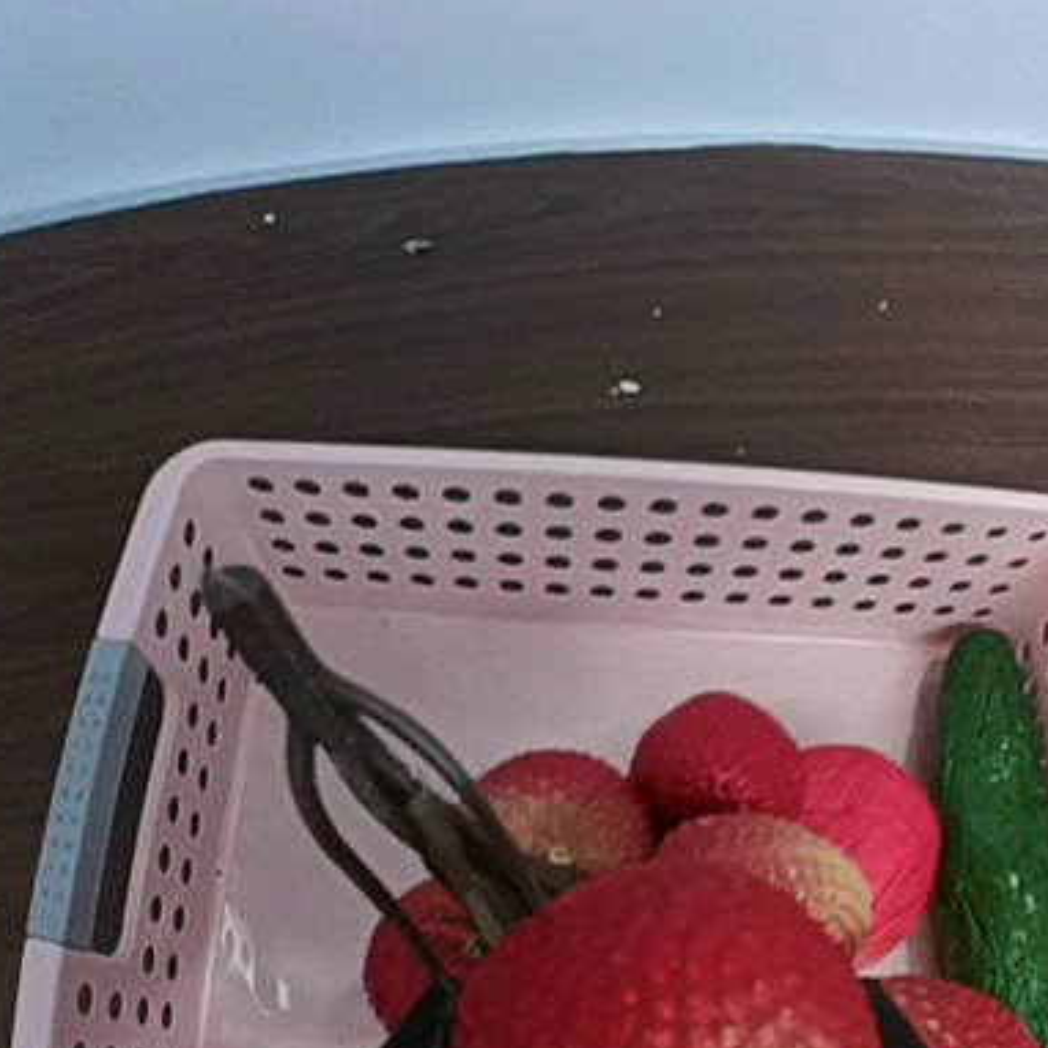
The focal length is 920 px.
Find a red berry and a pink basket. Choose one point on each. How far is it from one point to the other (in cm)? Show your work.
Red berry: at (714, 758), depth ≈ 21.7 cm
Pink basket: at (539, 602), depth ≈ 30.8 cm
Offset in the image plane ≈ 6.1 cm
Depth offset = 30.8 - 21.7 = 9.1 cm
Total distance = sqrt(offset in the image plane^2 + depth offset^2) = sqrt(6.1^2 + 9.1^2) = 11.0 cm
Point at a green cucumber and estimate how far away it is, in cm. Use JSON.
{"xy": [1008, 895], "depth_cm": 24.2}
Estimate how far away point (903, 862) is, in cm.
22.7
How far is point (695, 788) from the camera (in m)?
0.216
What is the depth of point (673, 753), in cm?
22.3
